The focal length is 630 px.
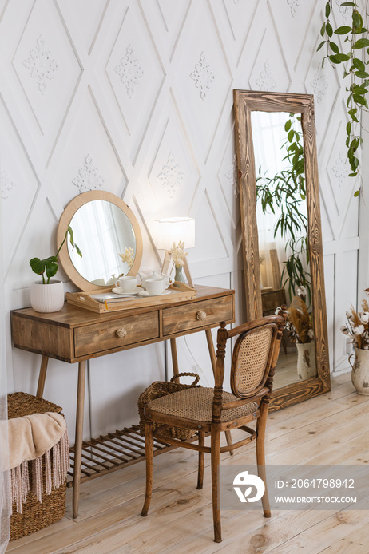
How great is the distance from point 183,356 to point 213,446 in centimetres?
115

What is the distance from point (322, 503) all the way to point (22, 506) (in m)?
1.26

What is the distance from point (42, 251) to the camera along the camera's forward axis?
2852 millimetres

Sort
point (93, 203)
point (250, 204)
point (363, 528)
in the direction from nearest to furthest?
point (363, 528)
point (93, 203)
point (250, 204)

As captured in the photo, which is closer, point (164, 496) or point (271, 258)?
point (164, 496)

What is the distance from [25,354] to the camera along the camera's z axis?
2.82 m

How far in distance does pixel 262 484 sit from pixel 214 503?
0.30 meters

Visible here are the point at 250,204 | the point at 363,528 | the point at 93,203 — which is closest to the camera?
the point at 363,528

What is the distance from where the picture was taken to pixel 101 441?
310 cm

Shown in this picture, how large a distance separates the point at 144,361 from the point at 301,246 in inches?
53.1

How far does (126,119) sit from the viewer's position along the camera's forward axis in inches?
122

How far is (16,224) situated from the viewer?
275cm

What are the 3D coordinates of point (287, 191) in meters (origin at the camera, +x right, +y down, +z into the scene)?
(0.64, -0.53, 3.92)

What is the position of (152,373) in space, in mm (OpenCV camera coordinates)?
(-174, 522, 3391)

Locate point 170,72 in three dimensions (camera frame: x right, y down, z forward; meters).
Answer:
(-0.07, -1.06, 3.27)

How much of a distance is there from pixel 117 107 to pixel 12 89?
1.87ft

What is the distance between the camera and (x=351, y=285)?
15.4ft

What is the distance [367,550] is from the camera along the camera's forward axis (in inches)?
93.0

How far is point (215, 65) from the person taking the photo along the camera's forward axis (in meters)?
3.50

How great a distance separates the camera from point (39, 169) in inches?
110

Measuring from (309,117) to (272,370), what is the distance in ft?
6.78

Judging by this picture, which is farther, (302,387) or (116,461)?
(302,387)
